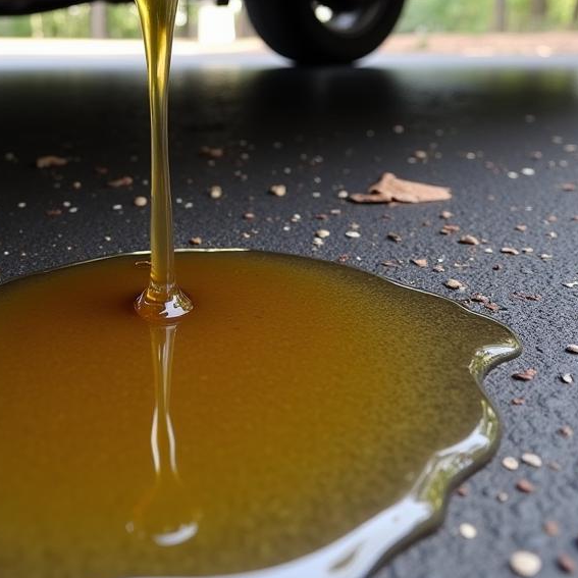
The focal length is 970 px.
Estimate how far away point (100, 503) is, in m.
0.278
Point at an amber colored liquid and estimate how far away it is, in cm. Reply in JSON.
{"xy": [157, 416], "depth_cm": 31.2}
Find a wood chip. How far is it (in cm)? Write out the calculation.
Location: (401, 191)
Edges: (348, 196), (452, 191)
Apparent size = √((452 − 348)² + (196 − 191)²) = 104 px
Physical size ≈ 5.7 cm
Depth = focal length × physical size / apparent size = 970 × 5.7 / 104 = 53.2 cm
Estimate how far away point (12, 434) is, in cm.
30.4
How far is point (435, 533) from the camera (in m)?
0.269
